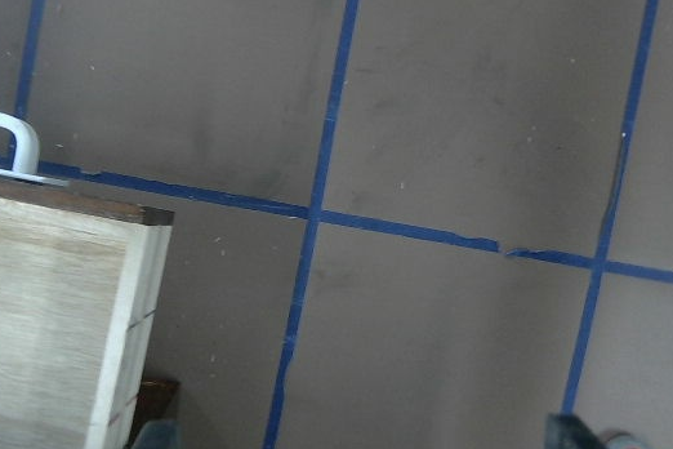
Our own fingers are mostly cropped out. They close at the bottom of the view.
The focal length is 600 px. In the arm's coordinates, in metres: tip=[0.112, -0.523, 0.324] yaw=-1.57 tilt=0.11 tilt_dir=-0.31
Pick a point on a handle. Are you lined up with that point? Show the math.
Handle: at (25, 161)
Where the gripper would land: (319, 286)
Error right in the image ≈ -0.164 m
Error up in the image ≈ 0.091 m
Image right, in the arm's axes = (cos(yaw), sin(yaw)) = (cos(-1.57), sin(-1.57)) = (0.001, -1.000)
Image up, in the arm's axes = (-sin(yaw), cos(yaw)) = (1.000, 0.001)
Move = error right × image right + error up × image up = -0.164 × (0.001, -1.000) + 0.091 × (1.000, 0.001) = (0.091, 0.164) m
New position = tip + move = (0.112, -0.523) + (0.091, 0.164) = (0.203, -0.359) m
Distance to move = √(0.091² + 0.164²) = 0.188 m
Lined up (within 0.02 m)? 0.188 ≥ 0.02, so no
